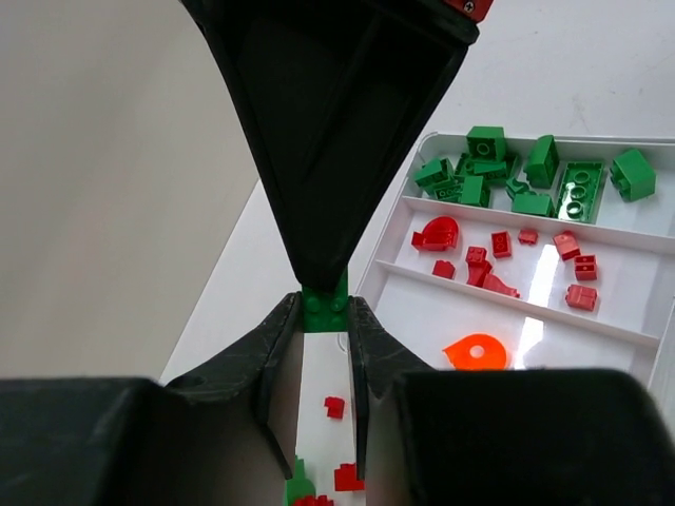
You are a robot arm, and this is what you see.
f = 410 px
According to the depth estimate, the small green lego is 0.143 meters from the camera.
